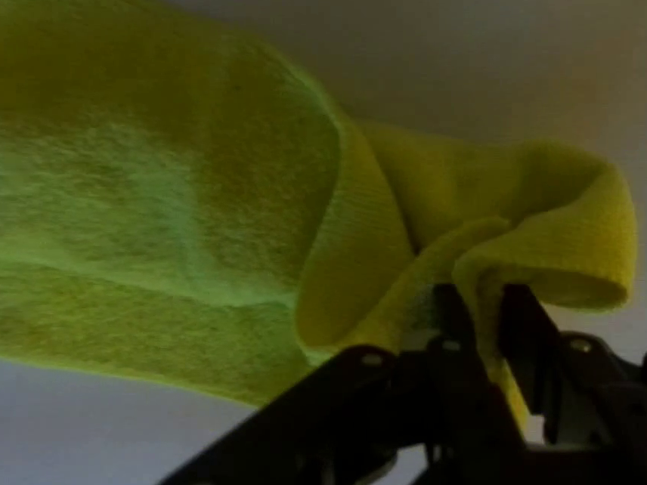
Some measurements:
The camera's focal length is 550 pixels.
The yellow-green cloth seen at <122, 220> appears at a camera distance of 0.204 m.
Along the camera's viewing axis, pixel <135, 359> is 0.239 m out.
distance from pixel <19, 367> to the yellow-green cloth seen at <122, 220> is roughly 0.112 m
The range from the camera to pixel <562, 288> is 0.155 m.
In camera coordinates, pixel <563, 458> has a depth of 0.089 m.
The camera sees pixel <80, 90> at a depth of 0.200 m.
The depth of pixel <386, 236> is 0.175 m.
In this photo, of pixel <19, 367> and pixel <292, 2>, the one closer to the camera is pixel <292, 2>.
